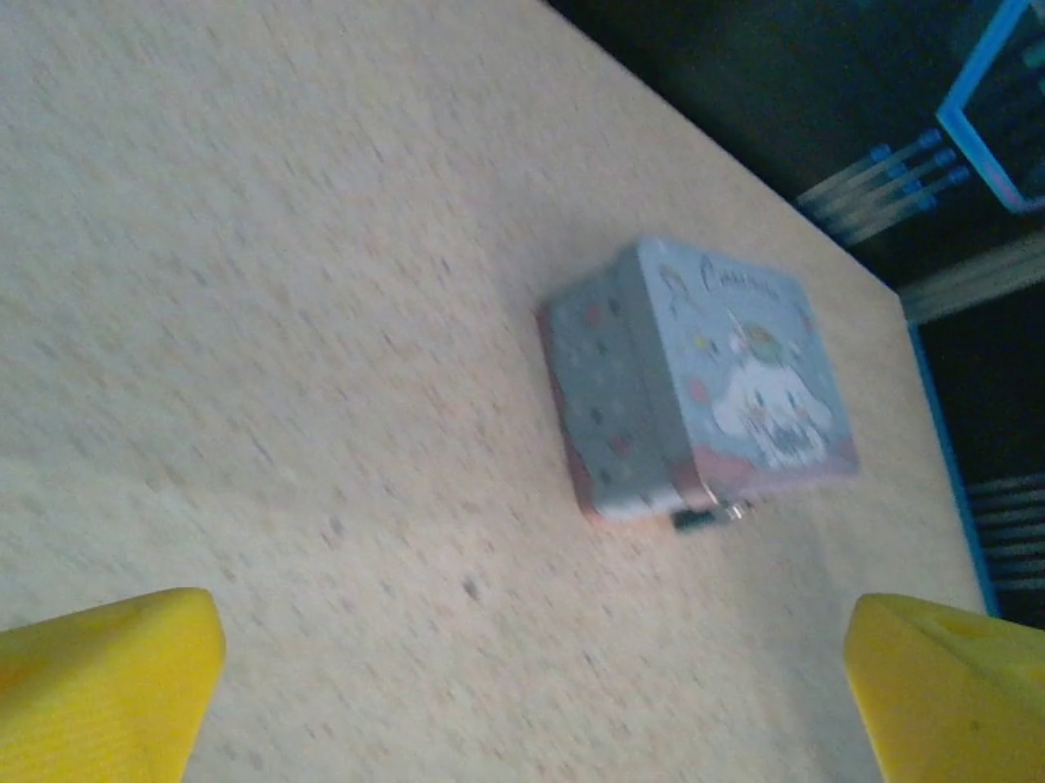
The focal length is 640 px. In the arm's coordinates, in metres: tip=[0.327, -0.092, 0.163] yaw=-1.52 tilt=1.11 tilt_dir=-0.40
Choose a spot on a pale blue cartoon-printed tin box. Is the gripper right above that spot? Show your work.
Pale blue cartoon-printed tin box: at (698, 400)
Going straight down, the gripper lands at: (212, 664)
Error right in the picture ≈ 0.160 m
Error up in the picture ≈ 0.115 m
Picture right, in the arm's axes = (cos(yaw), sin(yaw)) = (cos(-1.52), sin(-1.52)) = (0.051, -0.999)
Picture up, in the arm's axes = (-sin(yaw), cos(yaw)) = (0.999, 0.051)
Move = error right × picture right + error up × picture up = 0.160 × (0.051, -0.999) + 0.115 × (0.999, 0.051) = (0.123, -0.154) m
Target = tip + move = (0.327, -0.092) + (0.123, -0.154) = (0.450, -0.246) m
Distance to move = √(0.123² + (-0.154)²) = 0.197 m
Lined up (within 0.02 m)? 0.197 ≥ 0.02, so no
